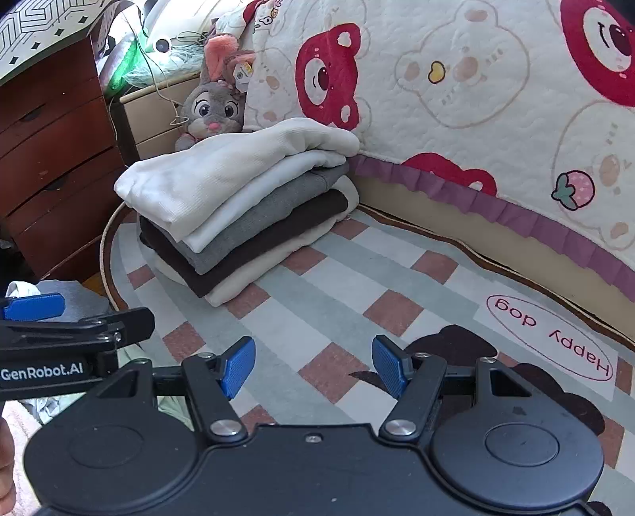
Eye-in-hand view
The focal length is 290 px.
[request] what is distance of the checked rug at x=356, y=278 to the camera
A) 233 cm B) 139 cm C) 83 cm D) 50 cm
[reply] D
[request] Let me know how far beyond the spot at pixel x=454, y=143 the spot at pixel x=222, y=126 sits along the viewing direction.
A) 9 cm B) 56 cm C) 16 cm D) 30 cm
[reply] D
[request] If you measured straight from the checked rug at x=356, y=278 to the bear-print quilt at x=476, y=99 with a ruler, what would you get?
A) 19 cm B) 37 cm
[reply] B
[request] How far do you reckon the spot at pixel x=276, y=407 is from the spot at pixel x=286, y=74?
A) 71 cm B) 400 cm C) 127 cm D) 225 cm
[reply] A
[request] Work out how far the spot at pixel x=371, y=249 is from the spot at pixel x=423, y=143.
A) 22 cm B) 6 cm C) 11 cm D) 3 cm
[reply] A
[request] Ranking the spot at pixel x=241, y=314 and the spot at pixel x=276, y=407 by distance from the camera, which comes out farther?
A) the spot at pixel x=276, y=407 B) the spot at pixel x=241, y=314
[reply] B
